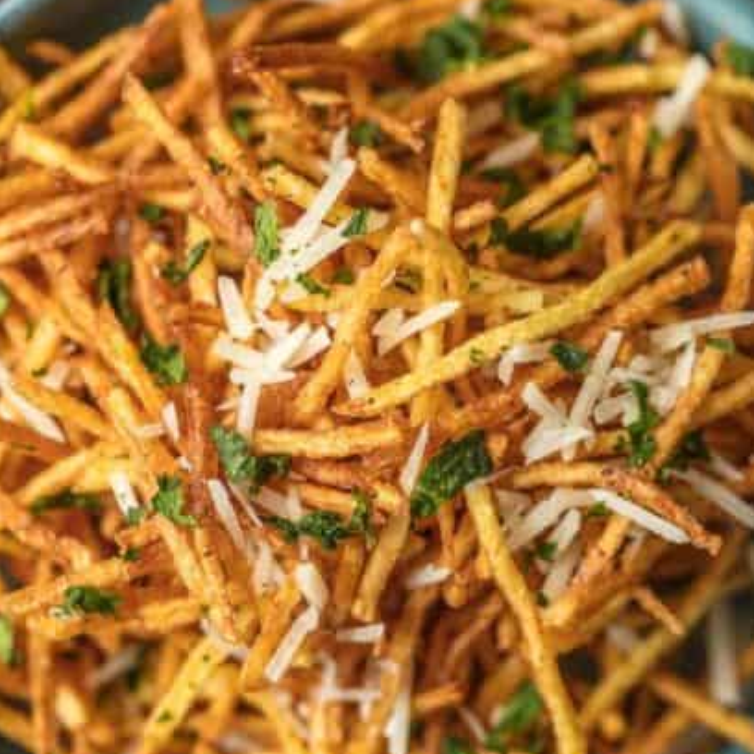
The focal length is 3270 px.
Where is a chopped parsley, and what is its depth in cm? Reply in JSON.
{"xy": [449, 474], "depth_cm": 51.4}
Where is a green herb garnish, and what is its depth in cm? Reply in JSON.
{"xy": [328, 525], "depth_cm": 51.4}
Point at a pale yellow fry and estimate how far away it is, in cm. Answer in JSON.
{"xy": [529, 634], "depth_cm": 51.5}
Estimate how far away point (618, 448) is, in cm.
51.9
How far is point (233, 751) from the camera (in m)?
0.58
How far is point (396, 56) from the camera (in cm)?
57.2
